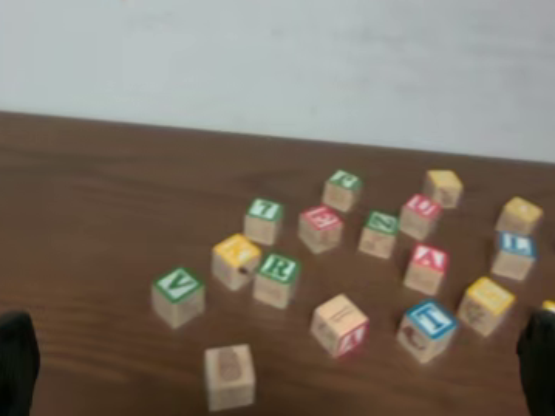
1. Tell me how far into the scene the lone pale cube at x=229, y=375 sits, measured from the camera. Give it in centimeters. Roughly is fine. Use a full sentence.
The camera sees the lone pale cube at x=229, y=375 at a depth of 33 centimeters.
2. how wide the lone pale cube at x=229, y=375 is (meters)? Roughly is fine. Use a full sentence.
To fit around the lone pale cube at x=229, y=375, the fingers should spread 0.03 meters.
